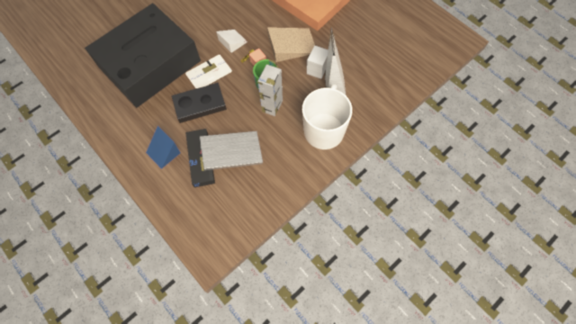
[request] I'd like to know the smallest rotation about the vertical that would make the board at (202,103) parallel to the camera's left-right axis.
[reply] approximately 18°
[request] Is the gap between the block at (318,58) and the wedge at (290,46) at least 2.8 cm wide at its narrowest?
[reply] no
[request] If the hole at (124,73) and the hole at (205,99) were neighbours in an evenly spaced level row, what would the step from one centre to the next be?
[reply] approximately 15.8 cm
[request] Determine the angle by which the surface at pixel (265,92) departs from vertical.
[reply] approximately 0°
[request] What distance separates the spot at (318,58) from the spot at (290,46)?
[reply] approximately 8.3 cm
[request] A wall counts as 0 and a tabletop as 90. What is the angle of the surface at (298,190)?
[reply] approximately 90°
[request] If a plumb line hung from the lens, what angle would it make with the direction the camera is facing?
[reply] approximately 23°
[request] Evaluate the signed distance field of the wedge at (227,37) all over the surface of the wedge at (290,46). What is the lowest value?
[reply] approximately 4.9 cm
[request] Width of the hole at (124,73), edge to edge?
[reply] approximately 2.7 cm
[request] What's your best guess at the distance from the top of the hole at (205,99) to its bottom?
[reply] approximately 1.1 cm
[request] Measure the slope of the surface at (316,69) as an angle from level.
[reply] approximately 90°
